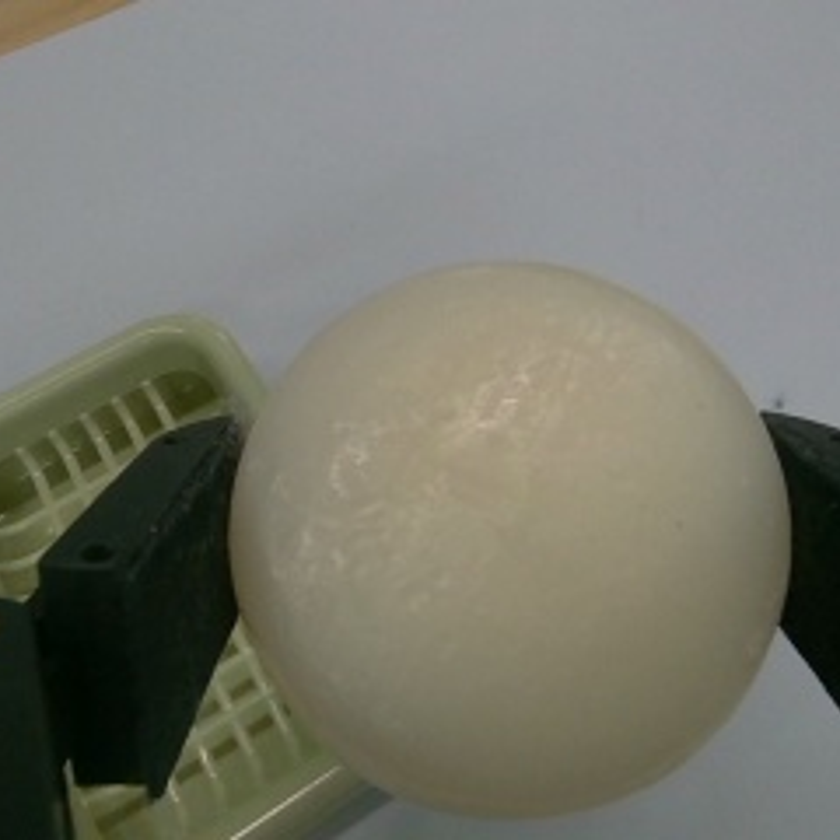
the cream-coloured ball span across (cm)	6.0
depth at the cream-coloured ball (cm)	7.5
